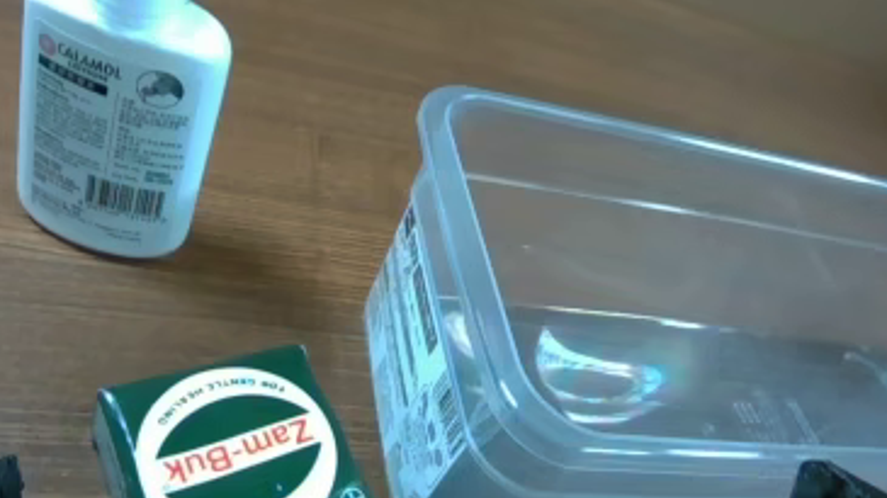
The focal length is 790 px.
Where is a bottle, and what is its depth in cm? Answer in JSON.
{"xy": [125, 57], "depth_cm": 22.6}
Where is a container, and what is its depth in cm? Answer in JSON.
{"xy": [681, 312], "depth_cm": 36.1}
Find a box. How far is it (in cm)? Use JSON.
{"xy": [239, 489], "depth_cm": 21.2}
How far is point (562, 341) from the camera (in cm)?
33.5
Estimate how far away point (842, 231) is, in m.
0.334
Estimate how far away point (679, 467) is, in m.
0.185
